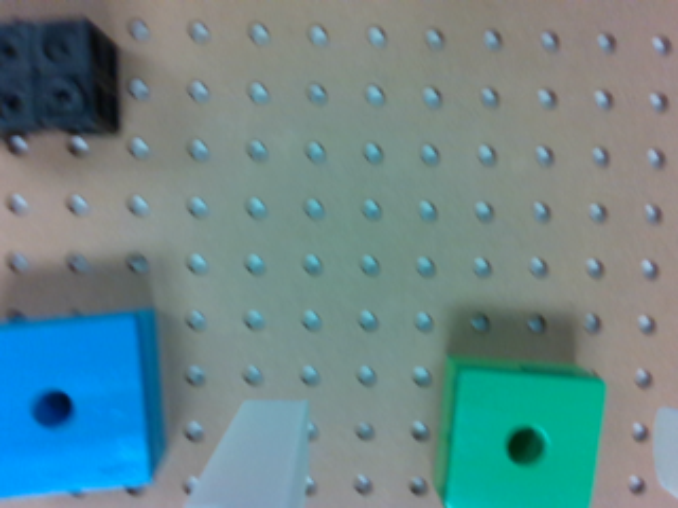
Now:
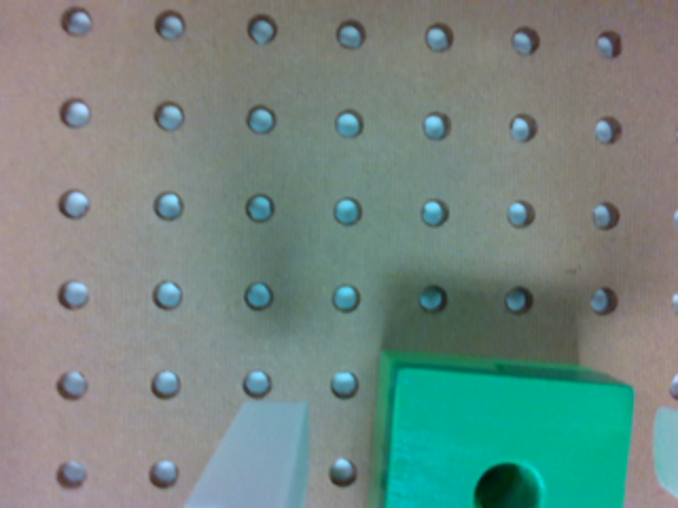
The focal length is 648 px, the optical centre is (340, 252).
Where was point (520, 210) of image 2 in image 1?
[538, 265]
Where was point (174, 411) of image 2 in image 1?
[316, 392]
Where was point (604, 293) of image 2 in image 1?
[593, 318]
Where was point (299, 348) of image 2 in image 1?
[394, 353]
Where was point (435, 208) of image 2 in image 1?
[483, 265]
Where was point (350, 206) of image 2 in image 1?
[428, 264]
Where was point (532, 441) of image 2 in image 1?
[542, 414]
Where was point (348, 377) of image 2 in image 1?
[424, 372]
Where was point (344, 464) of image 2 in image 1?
[422, 428]
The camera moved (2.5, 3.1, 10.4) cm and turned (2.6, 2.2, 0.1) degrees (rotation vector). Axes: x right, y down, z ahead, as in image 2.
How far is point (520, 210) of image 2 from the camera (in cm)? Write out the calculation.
Same point in image 1: (538, 265)
Lens distortion: small
Without the rotation = (538, 265) rotated by (-2.6, -2.2, -0.1) degrees = (511, 294)
Disparity in y = 294 - 210 = 84 px
Pixels from centre = 294 - 252 = 42 px
Depth = (focal length * move down - pixels from centre * move ahead) / disparity = (648 * 3.1 - 42 * 10.4) / 84 = (2008.8 - 436.8) / 84 = 1572 / 84 = 18.7 cm
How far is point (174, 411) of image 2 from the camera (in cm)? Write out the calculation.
Same point in image 1: (316, 392)
Lens distortion: small
Without the rotation = (316, 392) rotated by (-2.6, -2.2, -0.1) degrees = (291, 424)
Disparity in x = 291 - 174 = 117 px
Pixels from centre = 291 - 340 = -49 px
Depth = (focal length * move right - pixels from centre * move ahead) / disparity = (648 * 2.5 - (-49) * 10.4) / 117 = (1620 - (-509.6)) / 117 = 2129.6 / 117 = 18.2 cm
